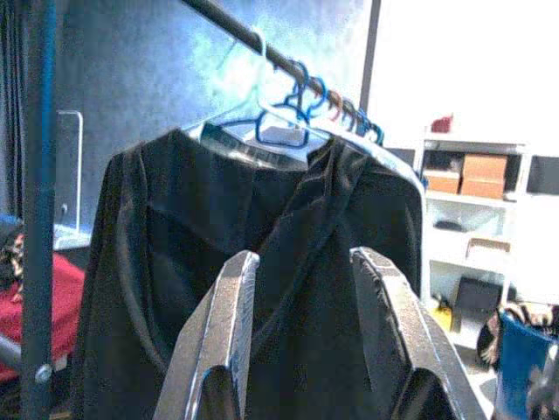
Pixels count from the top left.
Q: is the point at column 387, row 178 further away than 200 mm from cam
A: yes
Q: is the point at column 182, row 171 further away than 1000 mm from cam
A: no
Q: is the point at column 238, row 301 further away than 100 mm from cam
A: no
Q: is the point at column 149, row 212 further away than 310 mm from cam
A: yes
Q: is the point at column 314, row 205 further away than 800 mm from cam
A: no
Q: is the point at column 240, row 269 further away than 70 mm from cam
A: yes
